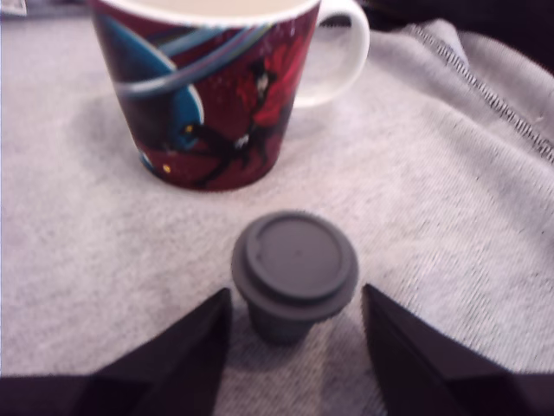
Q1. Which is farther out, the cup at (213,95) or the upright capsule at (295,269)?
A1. That's the cup.

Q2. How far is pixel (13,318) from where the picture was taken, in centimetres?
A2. Approximately 12.4 cm.

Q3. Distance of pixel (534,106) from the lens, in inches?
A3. Approximately 9.4 in.

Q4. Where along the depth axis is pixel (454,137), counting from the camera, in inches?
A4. 8.4 in from the camera.

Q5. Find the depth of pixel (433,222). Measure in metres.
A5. Pixel (433,222) sits about 0.173 m away.

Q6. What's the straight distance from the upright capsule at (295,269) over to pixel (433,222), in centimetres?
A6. Roughly 9.6 cm in a straight line.

